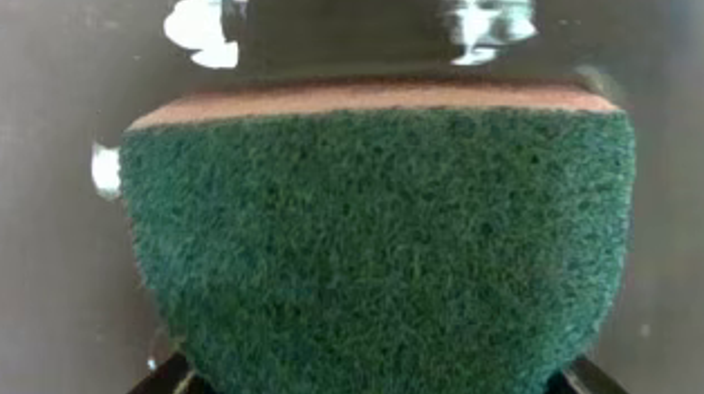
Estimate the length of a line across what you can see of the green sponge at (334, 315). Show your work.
True size: about 5.0 cm
Edges: (164, 315), (604, 315)
Apparent size = 604 - 164 = 440 px
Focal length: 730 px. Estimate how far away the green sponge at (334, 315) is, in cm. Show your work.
Distance from the camera = focal length * true size / apparent size = 730 * 5.0 / 440 = 8.3 cm
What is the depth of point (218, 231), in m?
0.080
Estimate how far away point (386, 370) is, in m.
0.080
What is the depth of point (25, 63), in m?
0.101
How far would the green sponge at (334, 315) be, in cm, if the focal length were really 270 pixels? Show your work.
Distance from the camera = focal length * true size / apparent size = 270 * 5.0 / 440 = 3.1 cm
